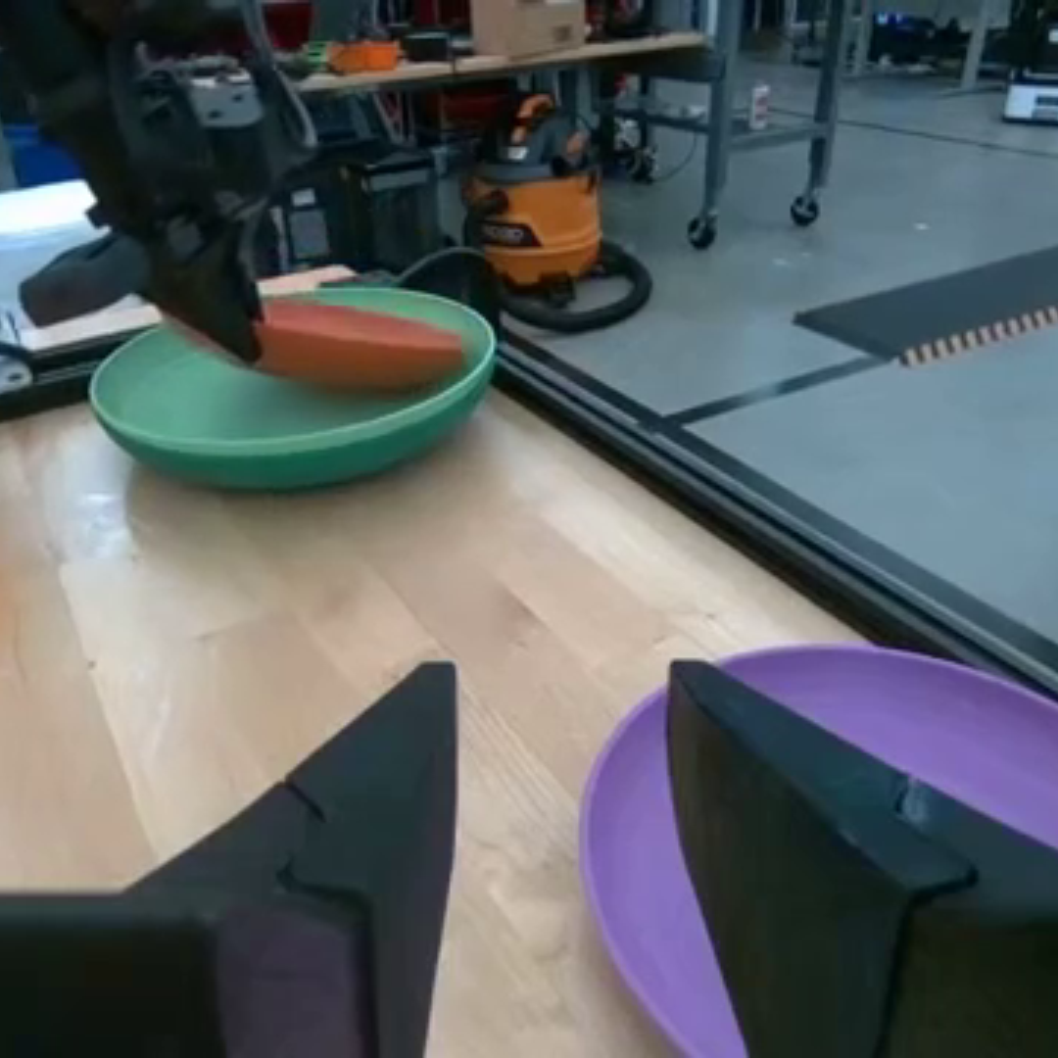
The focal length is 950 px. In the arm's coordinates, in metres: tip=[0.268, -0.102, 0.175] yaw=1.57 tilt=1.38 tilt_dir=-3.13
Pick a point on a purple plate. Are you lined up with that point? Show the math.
Purple plate: at (1021, 771)
Where the gripper would land if it went straight down: below the image
Offset right in the image: about 0.169 m
Offset up in the image: about 0.150 m
Image right, in the arm's axes = (cos(yaw), sin(yaw)) = (cos(1.57), sin(1.57)) = (0.001, 1.000)
Image up, in the arm's axes = (-sin(yaw), cos(yaw)) = (-1.000, 0.001)
Move = offset right * image right + offset up * image up = 0.169 * (0.001, 1.000) + 0.150 * (-1.000, 0.001) = (-0.150, 0.169) m
New position = tip + move = (0.268, -0.102) + (-0.150, 0.169) = (0.118, 0.067) m
Length of the move = sqrt((-0.150)^2 + 0.169^2) = 0.226 m
Lined up (within 0.02 m)? 0.226 >= 0.02, so no
